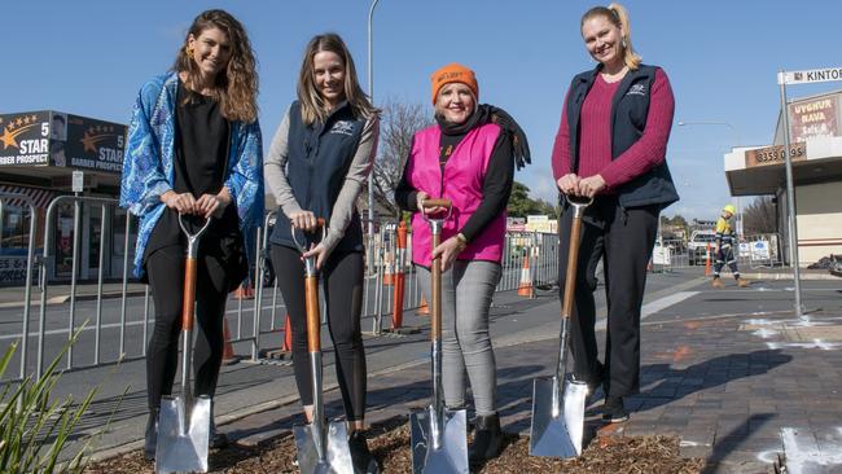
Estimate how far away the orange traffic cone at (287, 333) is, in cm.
742.6
